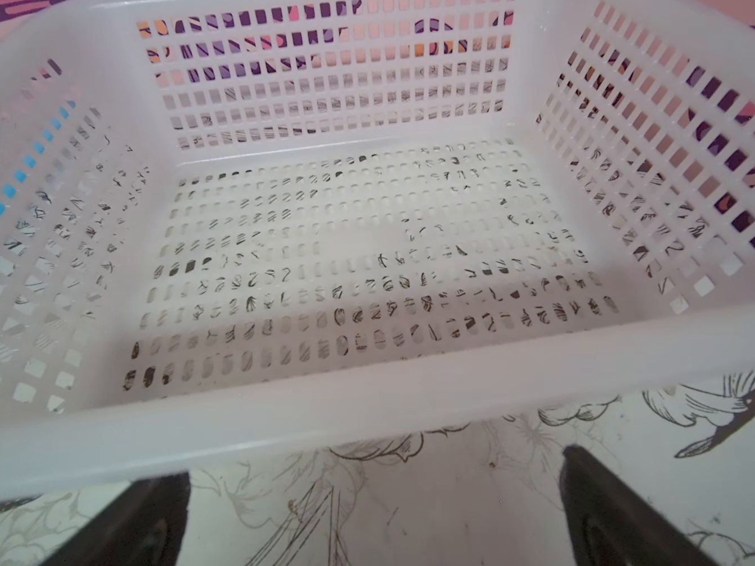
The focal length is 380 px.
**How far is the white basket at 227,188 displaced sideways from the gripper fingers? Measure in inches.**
left: 4.3

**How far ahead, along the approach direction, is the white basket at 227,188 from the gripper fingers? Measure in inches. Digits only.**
8.0

